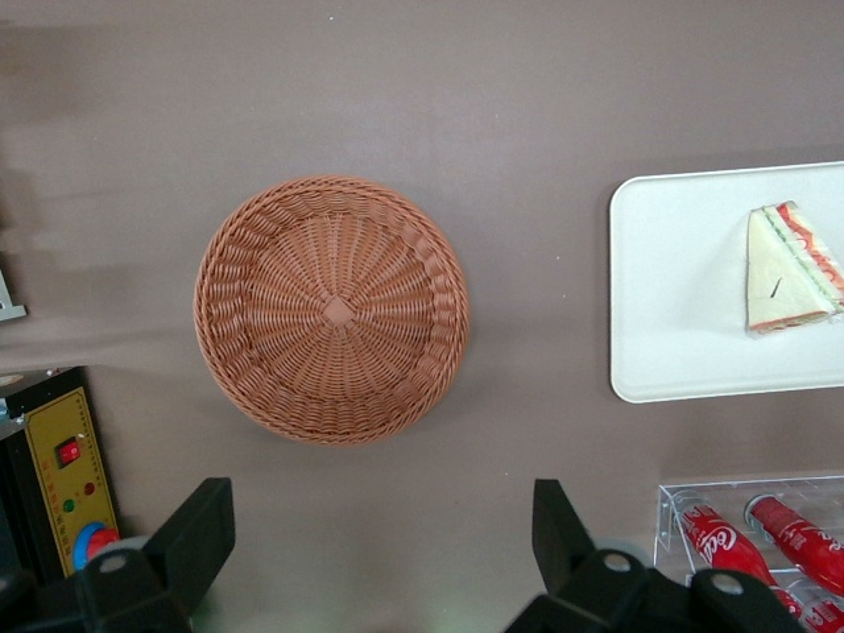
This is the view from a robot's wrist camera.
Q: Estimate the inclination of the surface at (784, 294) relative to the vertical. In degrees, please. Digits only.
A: 5
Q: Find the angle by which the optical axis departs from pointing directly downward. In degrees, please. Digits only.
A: 11
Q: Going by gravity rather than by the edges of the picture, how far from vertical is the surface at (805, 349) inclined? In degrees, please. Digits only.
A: 90
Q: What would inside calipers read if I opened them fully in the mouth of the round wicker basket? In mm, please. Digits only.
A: 273
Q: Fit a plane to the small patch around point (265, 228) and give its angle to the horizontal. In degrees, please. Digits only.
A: 55
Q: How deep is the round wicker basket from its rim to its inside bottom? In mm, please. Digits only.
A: 43
